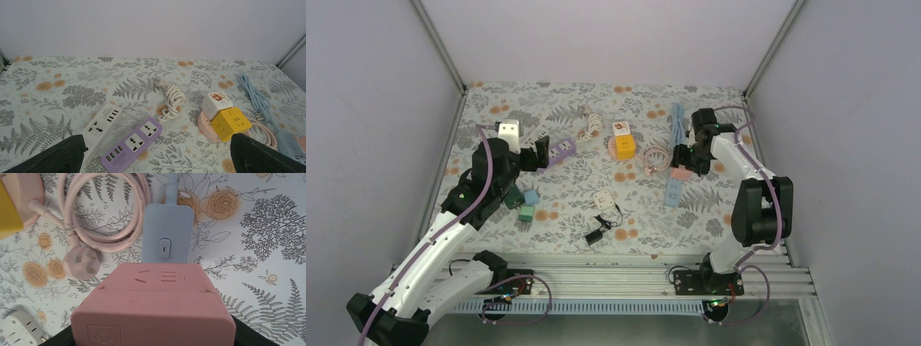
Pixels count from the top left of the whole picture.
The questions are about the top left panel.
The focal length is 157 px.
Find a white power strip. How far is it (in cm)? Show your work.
Position in the image: (99, 126)
Opposite edges: (85, 127), (104, 141)
Span in pixels = sqrt((104 - 85)^2 + (141 - 127)^2) = 24 px
Physical span ≈ 5.6 cm
Distance = focal length * physical span / span in pixels = 157 * 5.6 / 24 = 36.6 cm
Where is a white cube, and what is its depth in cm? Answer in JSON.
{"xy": [216, 103], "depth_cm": 40.2}
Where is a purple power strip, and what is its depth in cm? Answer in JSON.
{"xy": [131, 144], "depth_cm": 35.3}
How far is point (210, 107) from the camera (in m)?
0.418
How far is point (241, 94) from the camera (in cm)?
57.9
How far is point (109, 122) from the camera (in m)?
0.383
